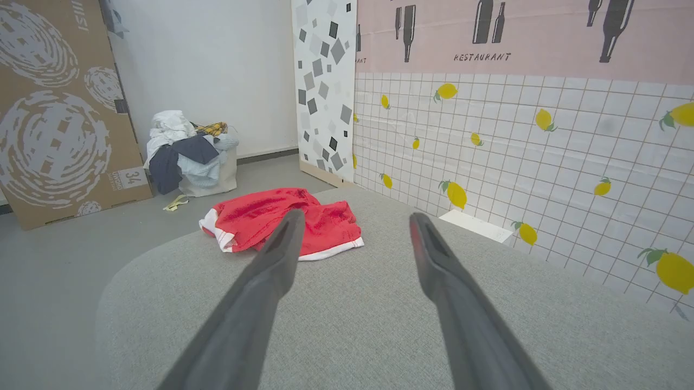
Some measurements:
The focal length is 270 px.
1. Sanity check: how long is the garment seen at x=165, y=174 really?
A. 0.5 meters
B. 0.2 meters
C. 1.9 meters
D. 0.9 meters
B.
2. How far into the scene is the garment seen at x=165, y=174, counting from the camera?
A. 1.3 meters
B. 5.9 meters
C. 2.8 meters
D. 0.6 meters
A.
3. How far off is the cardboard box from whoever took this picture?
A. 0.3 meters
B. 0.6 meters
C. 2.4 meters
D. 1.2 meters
D.
